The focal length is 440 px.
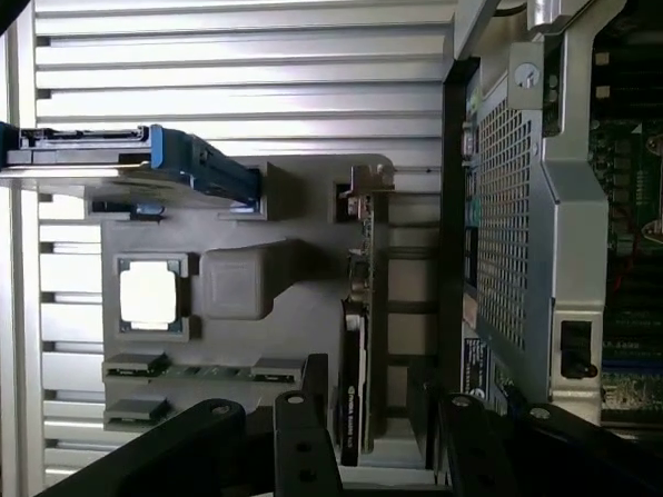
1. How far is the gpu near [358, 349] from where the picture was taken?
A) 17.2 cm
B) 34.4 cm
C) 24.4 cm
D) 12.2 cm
C
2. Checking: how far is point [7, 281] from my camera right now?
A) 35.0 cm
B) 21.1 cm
A
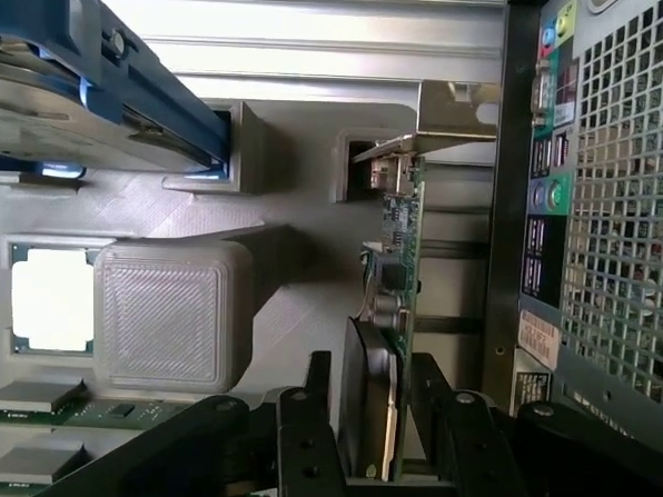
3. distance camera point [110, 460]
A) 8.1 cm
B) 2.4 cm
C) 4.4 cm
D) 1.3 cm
A
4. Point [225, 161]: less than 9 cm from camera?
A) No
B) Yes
A
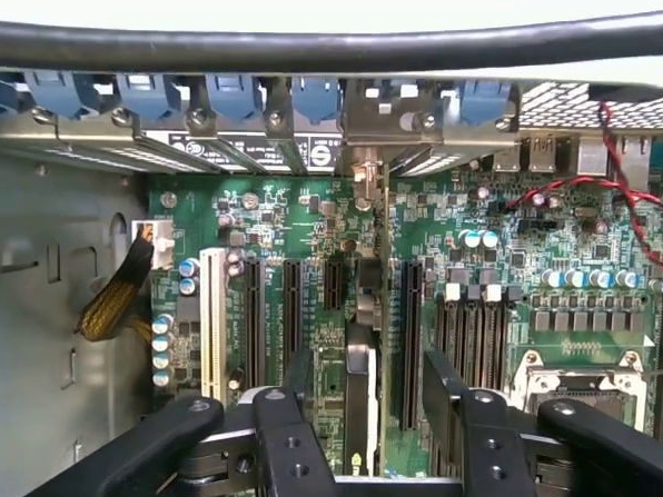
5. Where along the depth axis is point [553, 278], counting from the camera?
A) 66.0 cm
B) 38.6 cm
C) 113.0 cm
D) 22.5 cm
D
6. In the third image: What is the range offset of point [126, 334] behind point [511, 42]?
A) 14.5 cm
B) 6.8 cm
A
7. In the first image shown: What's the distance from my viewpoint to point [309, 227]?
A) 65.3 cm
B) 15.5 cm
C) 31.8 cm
C
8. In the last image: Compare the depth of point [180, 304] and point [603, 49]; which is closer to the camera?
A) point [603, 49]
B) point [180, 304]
A
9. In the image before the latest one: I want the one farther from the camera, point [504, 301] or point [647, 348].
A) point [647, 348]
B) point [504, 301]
B
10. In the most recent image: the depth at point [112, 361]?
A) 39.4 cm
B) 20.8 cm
B
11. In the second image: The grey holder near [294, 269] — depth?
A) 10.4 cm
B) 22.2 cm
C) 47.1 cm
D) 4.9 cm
B
